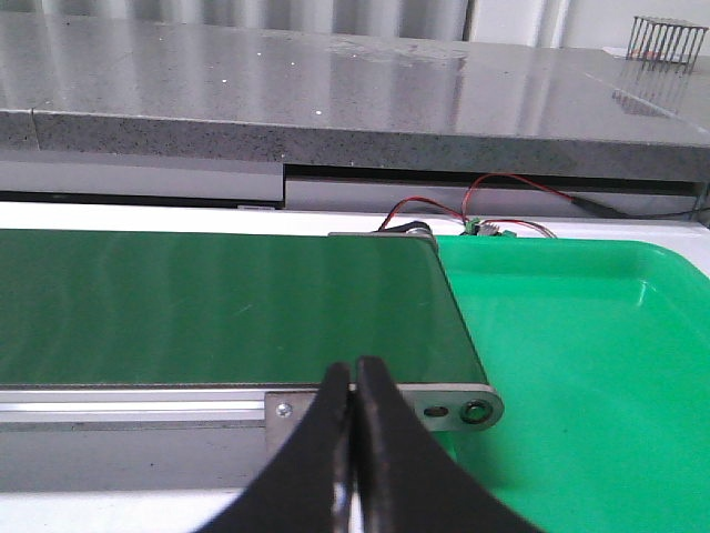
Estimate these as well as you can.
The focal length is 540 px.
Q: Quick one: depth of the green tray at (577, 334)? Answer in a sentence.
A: From where the picture was taken, the green tray at (577, 334) is about 41.1 centimetres away.
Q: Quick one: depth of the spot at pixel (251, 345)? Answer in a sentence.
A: From where the picture was taken, the spot at pixel (251, 345) is about 27.8 centimetres away.
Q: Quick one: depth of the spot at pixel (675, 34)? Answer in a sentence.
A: From where the picture was taken, the spot at pixel (675, 34) is about 100.4 centimetres away.
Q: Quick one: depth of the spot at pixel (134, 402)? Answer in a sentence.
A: From where the picture was taken, the spot at pixel (134, 402) is about 25.1 centimetres away.
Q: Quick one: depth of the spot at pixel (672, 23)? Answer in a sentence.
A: From where the picture was taken, the spot at pixel (672, 23) is about 96.0 centimetres away.
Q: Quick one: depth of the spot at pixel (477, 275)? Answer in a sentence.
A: From where the picture was taken, the spot at pixel (477, 275) is about 47.6 centimetres away.
